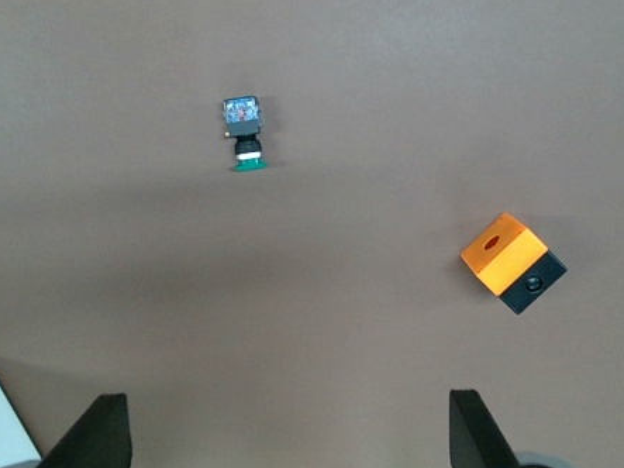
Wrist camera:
Query: the surface at (524, 408) or the surface at (30, 31) nearer to camera
Result: the surface at (30, 31)
Query: the green-capped button at (245, 130) or the surface at (213, 463) nearer to camera
Result: the green-capped button at (245, 130)
Query: the depth at the surface at (57, 193)? Spell it out.
Result: sixty-three centimetres
Query: Tell me the distance from the viewpoint to the surface at (614, 255). Spell it out.
Result: sixty-three centimetres
